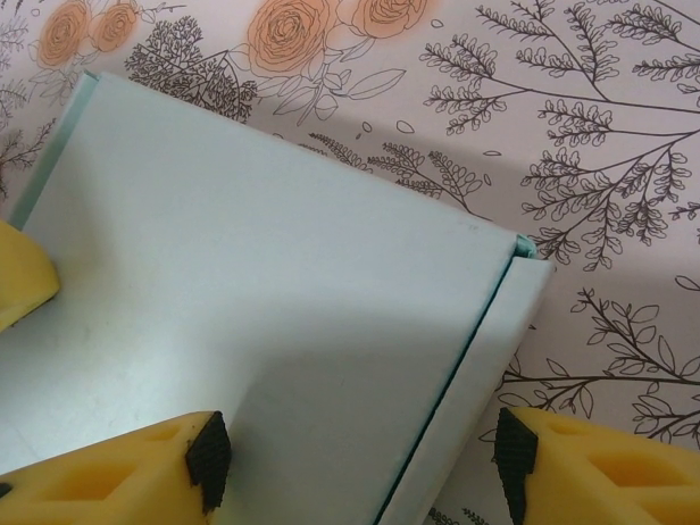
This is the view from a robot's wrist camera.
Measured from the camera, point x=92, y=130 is 5.3 inches away.
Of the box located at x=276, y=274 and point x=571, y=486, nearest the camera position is point x=571, y=486.
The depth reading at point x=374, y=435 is 3.4 inches.
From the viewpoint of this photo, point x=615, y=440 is 2.9 inches away.
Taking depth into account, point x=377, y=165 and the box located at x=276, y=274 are 2.3 inches apart.
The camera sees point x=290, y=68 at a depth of 6.5 inches.
